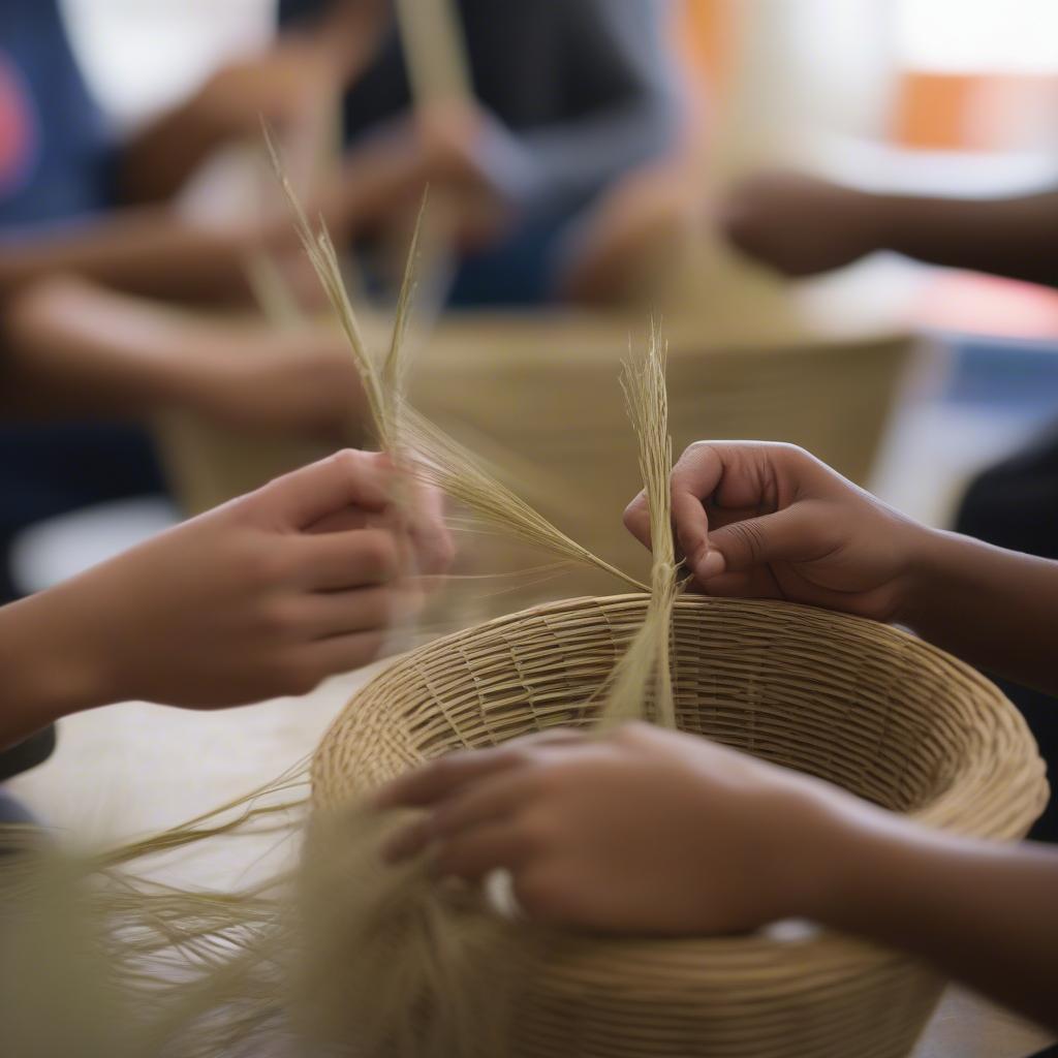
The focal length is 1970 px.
Camera distance of the loose fiber strands near (410, 424)?
A) 404 mm B) 1713 mm C) 3528 mm D) 831 mm
-> D
What's the distance to the basket rim near (708, 946) from the camera position?
A) 290 mm B) 632 mm C) 428 mm D) 932 mm
-> B
Taking depth into account, what's the distance between the basket rim near (708, 946) and the loose fiber strands near (410, 424)?
A) 288 mm B) 603 mm
-> A
